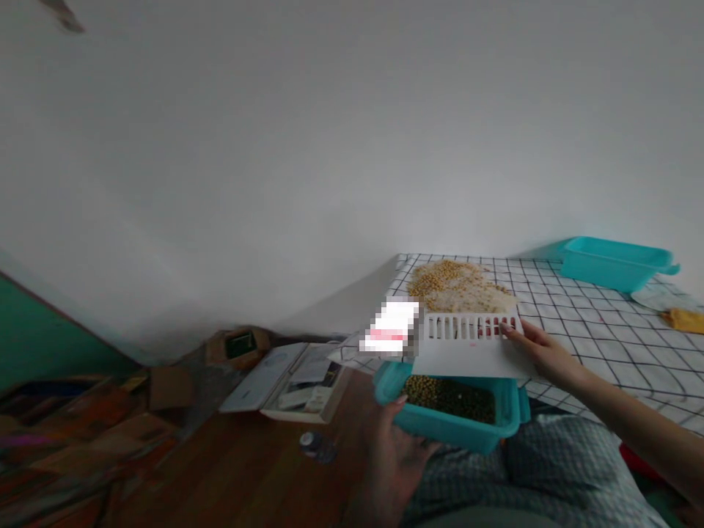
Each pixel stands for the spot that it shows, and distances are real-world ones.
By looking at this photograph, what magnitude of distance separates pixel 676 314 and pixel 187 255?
1.63 metres

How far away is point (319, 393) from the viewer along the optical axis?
95.0cm

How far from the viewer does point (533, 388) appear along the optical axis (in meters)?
0.36

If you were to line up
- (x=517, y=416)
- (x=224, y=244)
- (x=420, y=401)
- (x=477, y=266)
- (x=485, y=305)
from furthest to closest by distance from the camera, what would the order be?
1. (x=224, y=244)
2. (x=477, y=266)
3. (x=485, y=305)
4. (x=420, y=401)
5. (x=517, y=416)

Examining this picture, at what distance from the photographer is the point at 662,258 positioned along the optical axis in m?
0.31

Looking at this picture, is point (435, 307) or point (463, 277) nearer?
point (435, 307)

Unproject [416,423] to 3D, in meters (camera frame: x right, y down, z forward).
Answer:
(0.096, 0.324, 0.338)

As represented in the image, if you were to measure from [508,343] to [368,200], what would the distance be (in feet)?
2.29

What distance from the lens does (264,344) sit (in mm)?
1333

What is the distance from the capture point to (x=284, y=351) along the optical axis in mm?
1233

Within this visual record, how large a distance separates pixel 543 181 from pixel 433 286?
48.8cm

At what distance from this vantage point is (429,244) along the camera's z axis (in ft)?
2.38

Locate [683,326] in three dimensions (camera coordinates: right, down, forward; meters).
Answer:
(0.559, 0.147, 0.245)

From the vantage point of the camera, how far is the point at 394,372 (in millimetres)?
358

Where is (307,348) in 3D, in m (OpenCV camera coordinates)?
(-0.187, 0.519, 1.179)

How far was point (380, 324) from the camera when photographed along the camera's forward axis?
440 millimetres

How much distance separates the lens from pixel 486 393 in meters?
0.35

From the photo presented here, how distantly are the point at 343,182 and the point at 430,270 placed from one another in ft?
1.69

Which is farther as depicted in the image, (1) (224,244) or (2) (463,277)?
(1) (224,244)

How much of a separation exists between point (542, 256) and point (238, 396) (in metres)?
1.30

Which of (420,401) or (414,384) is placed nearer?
(420,401)

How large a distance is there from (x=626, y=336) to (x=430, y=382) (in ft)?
1.17

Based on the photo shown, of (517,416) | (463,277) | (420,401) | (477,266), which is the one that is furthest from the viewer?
(477,266)
